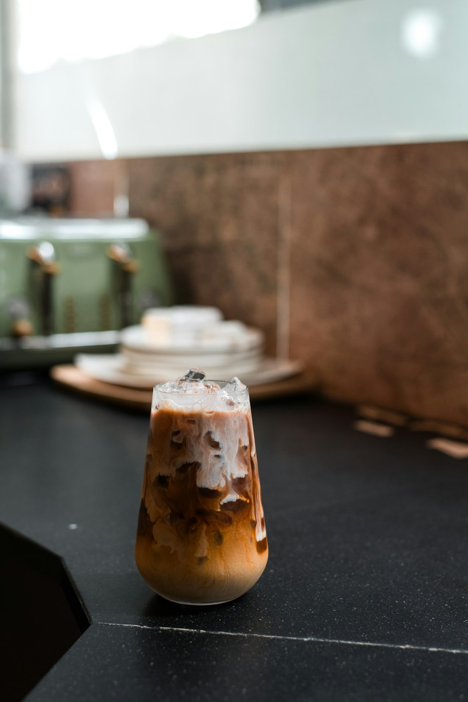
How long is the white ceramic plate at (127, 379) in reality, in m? 0.249 m
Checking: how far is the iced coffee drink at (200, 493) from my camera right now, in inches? 29.0 in
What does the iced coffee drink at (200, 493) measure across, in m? 0.075 m
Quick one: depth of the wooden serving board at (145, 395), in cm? 122.9 cm
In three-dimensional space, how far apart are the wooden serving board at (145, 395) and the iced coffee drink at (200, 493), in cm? 50.0 cm
